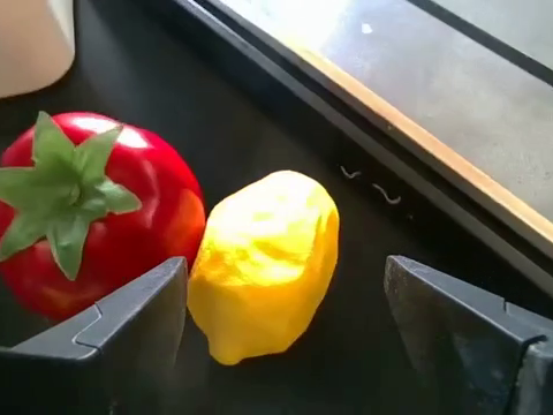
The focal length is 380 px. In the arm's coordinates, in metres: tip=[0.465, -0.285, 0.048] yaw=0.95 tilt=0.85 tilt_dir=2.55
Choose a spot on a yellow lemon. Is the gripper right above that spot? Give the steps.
Yellow lemon: at (263, 259)
Going straight down, the gripper lands at: (292, 278)
Offset right in the picture ~ -0.008 m
Offset up in the picture ~ 0.005 m
Picture right, in the arm's axes = (cos(yaw), sin(yaw)) = (cos(0.95), sin(0.95)) = (0.582, 0.813)
Picture up, in the arm's axes = (-sin(yaw), cos(yaw)) = (-0.813, 0.582)
Move = offset right * picture right + offset up * picture up = -0.008 * (0.582, 0.813) + 0.005 * (-0.813, 0.582) = (-0.009, -0.004) m
Goal = tip + move = (0.465, -0.285) + (-0.009, -0.004) = (0.456, -0.289) m
Distance to move = sqrt((-0.009)**2 + (-0.004)**2) = 0.010 m
Lined up (within 0.02 m)? 0.010 < 0.02, so yes
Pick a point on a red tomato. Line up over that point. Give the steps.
Red tomato: at (95, 226)
Going straight down, the gripper lands at: (292, 278)
Offset right in the picture ~ -0.056 m
Offset up in the picture ~ 0.011 m
Picture right, in the arm's axes = (cos(yaw), sin(yaw)) = (cos(0.95), sin(0.95)) = (0.582, 0.813)
Picture up, in the arm's axes = (-sin(yaw), cos(yaw)) = (-0.813, 0.582)
Move = offset right * picture right + offset up * picture up = -0.056 * (0.582, 0.813) + 0.011 * (-0.813, 0.582) = (-0.042, -0.039) m
Goal = tip + move = (0.465, -0.285) + (-0.042, -0.039) = (0.423, -0.324) m
Distance to move = sqrt((-0.042)**2 + (-0.039)**2) = 0.057 m
Lined up to begin with (within 0.02 m)? 0.057 >= 0.02, so no
